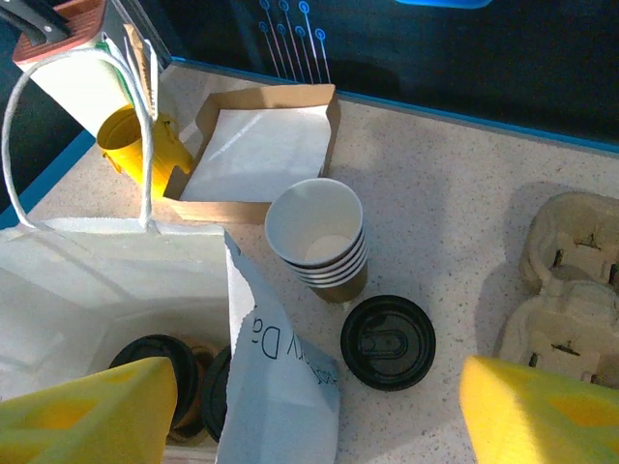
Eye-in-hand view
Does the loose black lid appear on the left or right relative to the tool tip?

Right.

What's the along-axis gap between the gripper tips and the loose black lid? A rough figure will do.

~221 mm.

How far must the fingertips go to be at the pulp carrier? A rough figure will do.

~305 mm.

